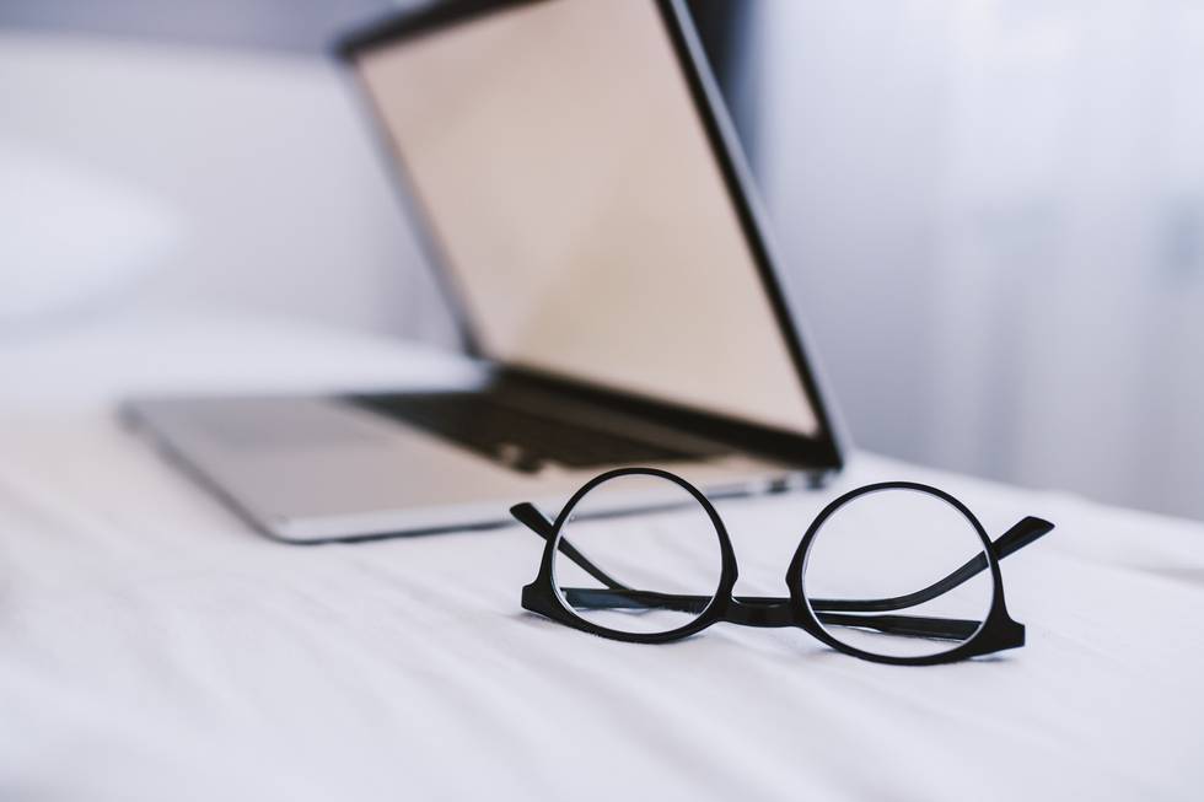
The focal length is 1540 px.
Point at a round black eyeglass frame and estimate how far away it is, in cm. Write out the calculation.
Location: (790, 604)
Edges: (539, 571), (1004, 604)
Span in the image = √((1004 − 539)² + (604 − 571)²) = 466 px
Physical span ≈ 13.0 cm
Distance = focal length × physical span ÷ span in the image = 1540 × 13.0 ÷ 466 = 43.0 cm
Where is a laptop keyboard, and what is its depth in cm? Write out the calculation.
Location: (519, 432)
Edges: (351, 401), (708, 455)
Span in the image = √((708 − 351)² + (455 − 401)²) = 361 px
Physical span ≈ 15.8 cm
Distance = focal length × physical span ÷ span in the image = 1540 × 15.8 ÷ 361 = 67.4 cm
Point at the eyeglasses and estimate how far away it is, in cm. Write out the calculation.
Location: (834, 571)
Edges: (543, 553), (1000, 586)
Span in the image = √((1000 − 543)² + (586 − 553)²) = 458 px
Physical span ≈ 13.6 cm
Distance = focal length × physical span ÷ span in the image = 1540 × 13.6 ÷ 458 = 45.7 cm
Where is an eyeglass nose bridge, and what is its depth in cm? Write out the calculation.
Location: (761, 612)
Edges: (724, 611), (796, 613)
Span in the image = √((796 − 724)² + (613 − 611)²) = 72 px
Physical span ≈ 2.0 cm
Distance = focal length × physical span ÷ span in the image = 1540 × 2.0 ÷ 72 = 42.8 cm
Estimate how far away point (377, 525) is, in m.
0.52
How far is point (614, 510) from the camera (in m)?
0.55
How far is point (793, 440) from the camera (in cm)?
61.1
